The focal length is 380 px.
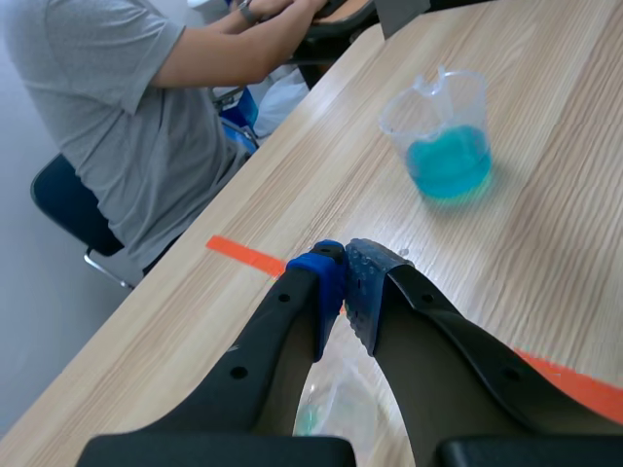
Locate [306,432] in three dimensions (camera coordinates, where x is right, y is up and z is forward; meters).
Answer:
(-0.006, -0.145, 0.287)

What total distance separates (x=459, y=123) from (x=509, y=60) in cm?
24.1

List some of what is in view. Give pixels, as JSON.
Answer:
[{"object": "beaker", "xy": [341, 413]}]

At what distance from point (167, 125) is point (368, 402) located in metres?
0.658

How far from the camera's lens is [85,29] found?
59.2cm

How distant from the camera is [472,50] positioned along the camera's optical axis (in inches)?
20.48

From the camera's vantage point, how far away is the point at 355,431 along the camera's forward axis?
26.8 cm

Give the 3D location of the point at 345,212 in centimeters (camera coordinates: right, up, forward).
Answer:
(3.4, 3.2, 42.5)

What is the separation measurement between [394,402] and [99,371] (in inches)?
13.62

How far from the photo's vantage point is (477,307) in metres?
0.290

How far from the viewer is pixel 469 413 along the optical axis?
0.068 meters

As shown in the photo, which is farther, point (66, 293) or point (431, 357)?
point (66, 293)

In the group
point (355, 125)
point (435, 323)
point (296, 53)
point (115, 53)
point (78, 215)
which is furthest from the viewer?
point (296, 53)

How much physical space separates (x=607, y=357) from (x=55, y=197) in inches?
36.87

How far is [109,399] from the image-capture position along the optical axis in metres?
0.399

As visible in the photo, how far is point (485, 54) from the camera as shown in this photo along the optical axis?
49.9 centimetres

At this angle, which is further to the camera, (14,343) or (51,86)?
(14,343)

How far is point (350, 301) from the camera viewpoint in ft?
0.377
